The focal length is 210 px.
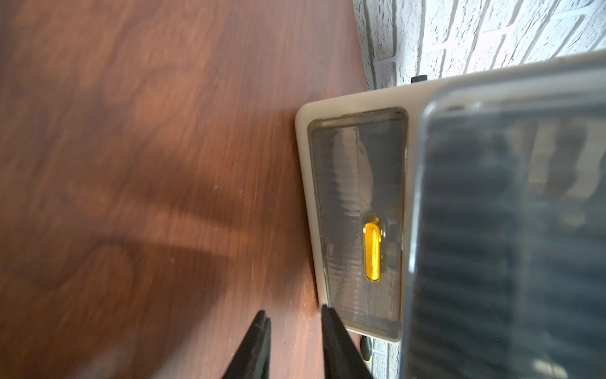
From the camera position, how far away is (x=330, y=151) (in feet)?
0.488

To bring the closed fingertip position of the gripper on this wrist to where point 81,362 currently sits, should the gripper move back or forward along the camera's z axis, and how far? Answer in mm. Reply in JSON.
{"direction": "back", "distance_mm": 38}

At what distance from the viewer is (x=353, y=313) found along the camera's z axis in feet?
0.630

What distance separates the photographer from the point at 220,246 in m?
0.101

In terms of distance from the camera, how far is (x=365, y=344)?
47.8 centimetres

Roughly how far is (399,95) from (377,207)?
2.58 inches

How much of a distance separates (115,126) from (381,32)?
0.483 meters

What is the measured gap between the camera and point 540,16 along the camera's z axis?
35.3cm

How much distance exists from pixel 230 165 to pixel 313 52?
15.0 cm

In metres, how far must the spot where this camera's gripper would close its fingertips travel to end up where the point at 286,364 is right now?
0.099

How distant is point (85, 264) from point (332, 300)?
0.187 metres

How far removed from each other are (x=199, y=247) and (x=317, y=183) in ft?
0.317

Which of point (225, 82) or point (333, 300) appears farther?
point (333, 300)

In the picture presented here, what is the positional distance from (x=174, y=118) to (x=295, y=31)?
133 millimetres

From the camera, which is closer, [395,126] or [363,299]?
[395,126]

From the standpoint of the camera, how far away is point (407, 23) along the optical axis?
0.387 meters

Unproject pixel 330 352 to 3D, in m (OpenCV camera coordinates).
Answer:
(0.012, 0.054, 0.077)

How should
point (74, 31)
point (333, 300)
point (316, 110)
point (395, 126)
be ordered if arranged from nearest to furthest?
point (74, 31), point (395, 126), point (316, 110), point (333, 300)

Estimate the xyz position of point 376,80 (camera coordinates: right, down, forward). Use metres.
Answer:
(0.185, -0.252, 0.501)

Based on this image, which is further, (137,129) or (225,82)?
(225,82)

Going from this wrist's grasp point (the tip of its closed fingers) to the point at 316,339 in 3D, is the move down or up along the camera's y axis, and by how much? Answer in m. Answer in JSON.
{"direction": "down", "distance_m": 0.090}

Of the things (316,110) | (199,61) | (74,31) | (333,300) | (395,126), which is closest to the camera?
(74,31)

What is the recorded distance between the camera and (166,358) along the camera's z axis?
0.078 m

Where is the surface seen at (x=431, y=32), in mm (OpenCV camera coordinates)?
(249, -283, 396)

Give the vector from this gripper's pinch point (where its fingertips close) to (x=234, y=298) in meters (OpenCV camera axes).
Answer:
(-0.033, 0.000, 0.015)

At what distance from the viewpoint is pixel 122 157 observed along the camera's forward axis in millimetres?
65

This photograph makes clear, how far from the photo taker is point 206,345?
9.5 cm
